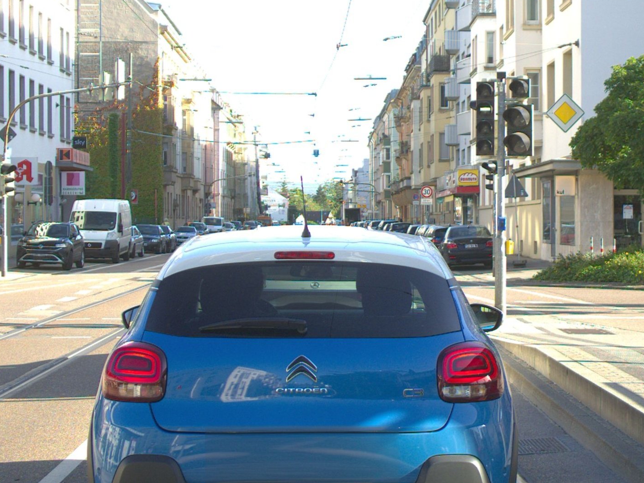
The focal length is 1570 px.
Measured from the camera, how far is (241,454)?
222 inches

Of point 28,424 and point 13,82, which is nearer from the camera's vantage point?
point 28,424

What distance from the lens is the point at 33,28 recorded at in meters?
62.2

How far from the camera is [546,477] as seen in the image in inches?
371

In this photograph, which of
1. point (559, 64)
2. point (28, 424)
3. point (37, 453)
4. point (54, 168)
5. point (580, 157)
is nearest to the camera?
point (37, 453)

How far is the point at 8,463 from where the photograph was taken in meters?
9.78

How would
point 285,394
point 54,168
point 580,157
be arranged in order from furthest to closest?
point 54,168 → point 580,157 → point 285,394

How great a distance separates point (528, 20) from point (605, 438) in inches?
1934

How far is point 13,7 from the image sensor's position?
58.3 m

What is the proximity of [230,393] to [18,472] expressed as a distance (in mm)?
3955

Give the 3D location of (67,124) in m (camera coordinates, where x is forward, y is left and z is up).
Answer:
(70.40, 11.39, 5.19)

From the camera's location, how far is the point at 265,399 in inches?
230

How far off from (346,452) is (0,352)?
43.0ft

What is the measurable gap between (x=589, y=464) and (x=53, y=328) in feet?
46.1

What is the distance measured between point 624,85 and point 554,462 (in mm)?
31467

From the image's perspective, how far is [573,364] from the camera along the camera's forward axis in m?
13.1

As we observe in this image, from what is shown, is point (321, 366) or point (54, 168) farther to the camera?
point (54, 168)

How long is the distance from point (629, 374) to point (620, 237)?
36435 mm

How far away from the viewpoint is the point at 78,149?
71092mm

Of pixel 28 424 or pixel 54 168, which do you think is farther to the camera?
pixel 54 168

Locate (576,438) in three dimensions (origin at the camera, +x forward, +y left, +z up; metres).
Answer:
(11.06, -1.80, -1.38)

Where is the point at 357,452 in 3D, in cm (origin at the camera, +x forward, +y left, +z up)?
(588, -14, -79)

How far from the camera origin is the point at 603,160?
4158cm
